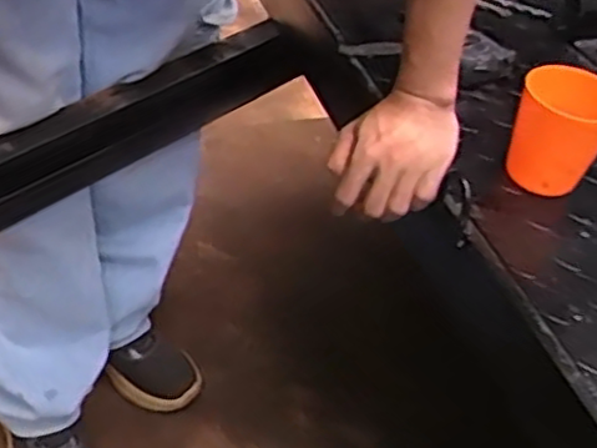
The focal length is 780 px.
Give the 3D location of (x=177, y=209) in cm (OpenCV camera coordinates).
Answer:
(-16.0, -2.0, 103.0)

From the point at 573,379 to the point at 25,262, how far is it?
23.75 inches

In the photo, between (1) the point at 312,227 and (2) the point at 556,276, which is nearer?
(2) the point at 556,276

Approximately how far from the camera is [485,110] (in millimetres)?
727

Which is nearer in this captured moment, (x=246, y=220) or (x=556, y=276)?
(x=556, y=276)

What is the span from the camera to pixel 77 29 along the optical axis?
0.761 m

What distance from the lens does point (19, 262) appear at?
2.822 feet

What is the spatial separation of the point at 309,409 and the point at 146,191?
417 millimetres

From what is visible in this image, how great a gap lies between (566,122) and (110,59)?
1.508 ft

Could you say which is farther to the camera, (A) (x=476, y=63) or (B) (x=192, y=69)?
(B) (x=192, y=69)

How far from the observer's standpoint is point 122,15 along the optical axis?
764 millimetres

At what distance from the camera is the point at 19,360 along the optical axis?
3.083 ft

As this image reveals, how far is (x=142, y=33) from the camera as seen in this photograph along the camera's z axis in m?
0.775

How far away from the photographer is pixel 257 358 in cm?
120.8

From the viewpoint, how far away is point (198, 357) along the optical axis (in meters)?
1.243

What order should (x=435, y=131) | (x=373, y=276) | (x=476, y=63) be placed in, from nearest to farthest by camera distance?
(x=435, y=131) < (x=476, y=63) < (x=373, y=276)

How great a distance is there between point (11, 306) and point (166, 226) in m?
0.222

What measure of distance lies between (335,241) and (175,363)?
0.287m

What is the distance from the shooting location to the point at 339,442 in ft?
3.708

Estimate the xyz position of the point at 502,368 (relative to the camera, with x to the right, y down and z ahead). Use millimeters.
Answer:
(151, 107, 582)

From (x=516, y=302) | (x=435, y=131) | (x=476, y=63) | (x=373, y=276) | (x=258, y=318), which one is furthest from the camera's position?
(x=258, y=318)

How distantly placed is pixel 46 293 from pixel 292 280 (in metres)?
0.410

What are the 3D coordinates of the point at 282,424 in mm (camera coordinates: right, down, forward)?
(-24, 301, 1173)
